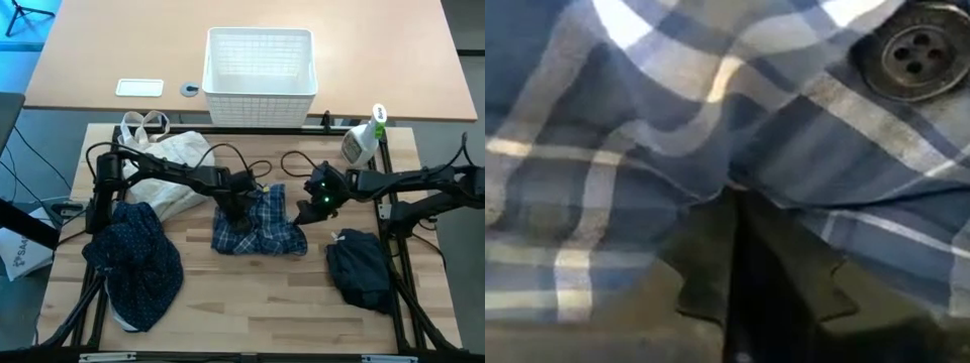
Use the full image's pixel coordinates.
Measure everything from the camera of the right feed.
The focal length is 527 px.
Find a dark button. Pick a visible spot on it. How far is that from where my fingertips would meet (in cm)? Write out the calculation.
Where the fingertips would meet: at (740, 219), depth ≈ 11.0 cm
Dark button: at (918, 49), depth ≈ 10.2 cm
Forward = object depth - fingertip depth = 10.2 - 11.0 = -0.8 cm
Right of the fingertips ≈ 3.4 cm
Down from the fingertips ≈ -3.4 cm
Total distance = √(forward² + right² + down²) = √((-0.8)² + 3.4² + (-3.4)²) = 4.9 cm
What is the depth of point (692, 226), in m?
0.085
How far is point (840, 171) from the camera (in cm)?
10.9
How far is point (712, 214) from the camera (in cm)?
9.1
